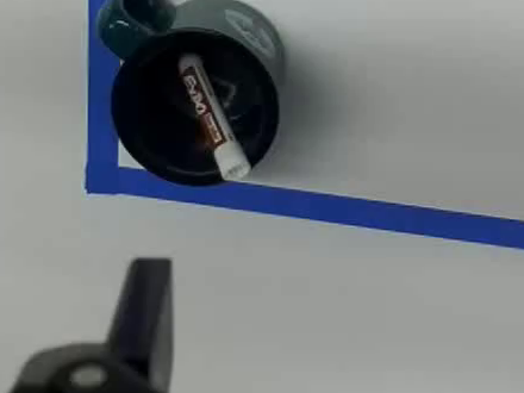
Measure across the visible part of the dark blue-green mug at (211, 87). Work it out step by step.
Physical size ≈ 9.9 cm
Edge pixels: (114, 79), (278, 94)
Size in the image = √((278 − 114)² + (94 − 79)²) = 165 px
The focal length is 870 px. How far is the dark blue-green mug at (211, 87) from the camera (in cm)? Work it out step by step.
Depth = focal length × physical size / size in the image = 870 × 9.9 / 165 = 52.2 cm
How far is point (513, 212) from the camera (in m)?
0.634
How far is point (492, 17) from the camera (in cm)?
57.0
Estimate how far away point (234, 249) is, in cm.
68.1
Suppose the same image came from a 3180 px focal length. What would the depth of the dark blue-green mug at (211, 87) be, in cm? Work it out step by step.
Depth = focal length × physical size / size in the image = 3180 × 9.9 / 165 = 190.8 cm
